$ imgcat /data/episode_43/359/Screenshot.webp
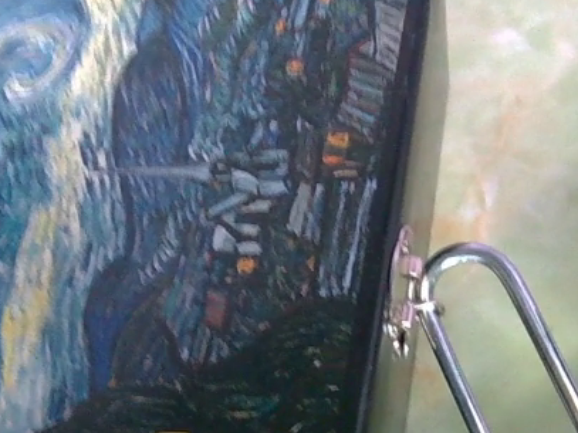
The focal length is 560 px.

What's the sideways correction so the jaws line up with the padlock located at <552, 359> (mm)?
right by 59 mm
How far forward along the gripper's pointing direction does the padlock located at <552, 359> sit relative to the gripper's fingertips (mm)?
59 mm
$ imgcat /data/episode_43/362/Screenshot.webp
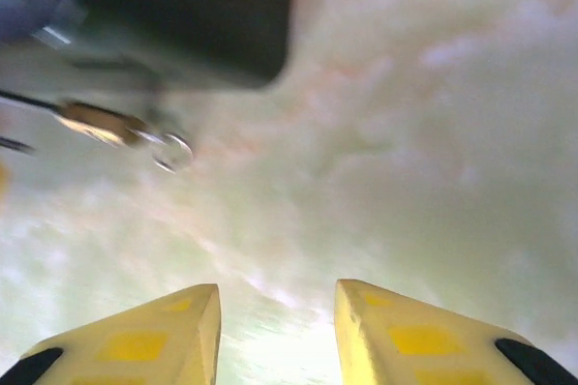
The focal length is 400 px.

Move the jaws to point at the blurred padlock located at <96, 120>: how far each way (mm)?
left by 72 mm; up by 12 mm
